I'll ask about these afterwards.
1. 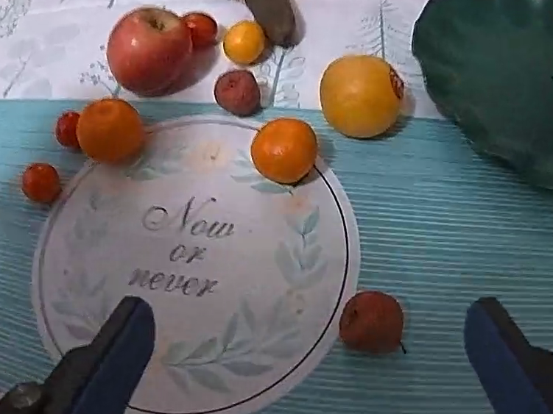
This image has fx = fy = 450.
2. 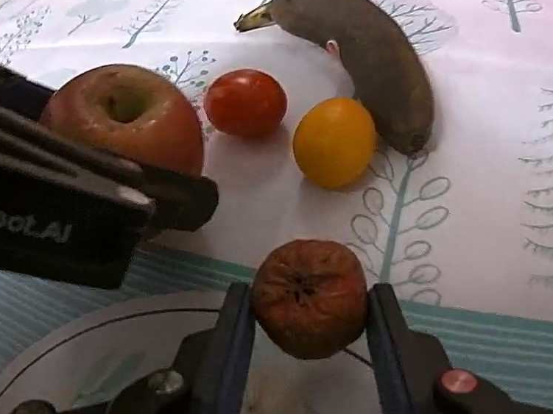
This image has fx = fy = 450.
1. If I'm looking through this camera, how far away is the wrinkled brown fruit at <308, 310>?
Roughly 103 millimeters.
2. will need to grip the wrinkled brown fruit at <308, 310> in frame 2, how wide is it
Roughly 29 millimeters.
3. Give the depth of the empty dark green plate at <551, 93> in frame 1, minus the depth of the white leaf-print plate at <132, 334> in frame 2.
161 millimeters.
